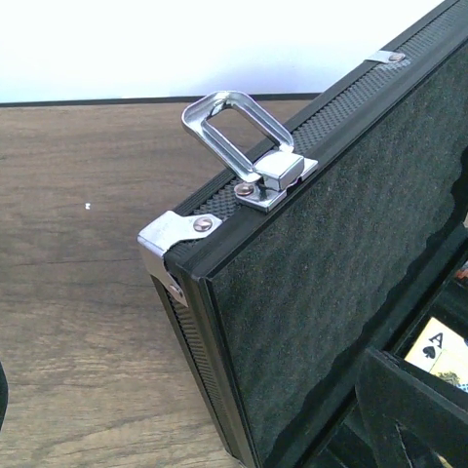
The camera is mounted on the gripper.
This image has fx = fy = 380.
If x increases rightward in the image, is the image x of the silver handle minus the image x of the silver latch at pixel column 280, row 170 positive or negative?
negative

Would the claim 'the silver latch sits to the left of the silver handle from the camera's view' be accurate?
no

